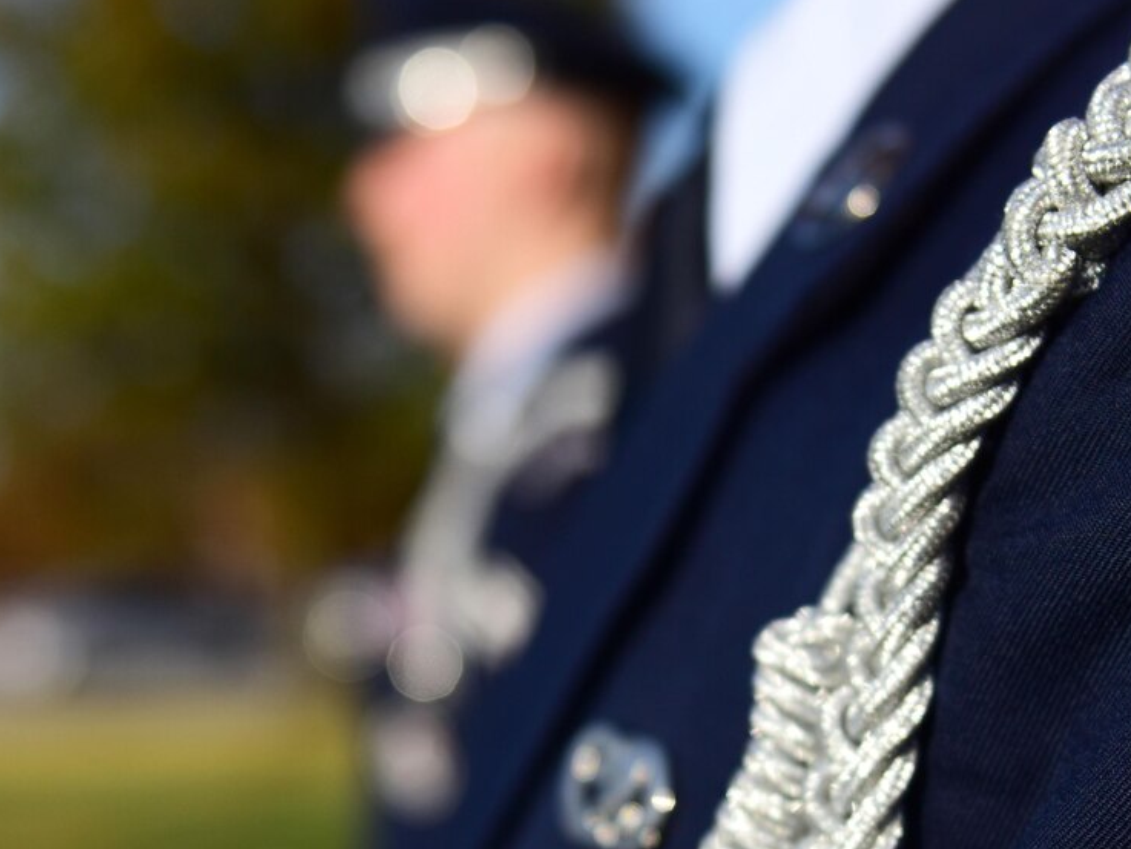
Depth reading at the honor guard service cap at (481, 48)?
[1] 5.10 m
[2] 2.81 m
[3] 1.55 m
[4] 9.25 m
-> 2
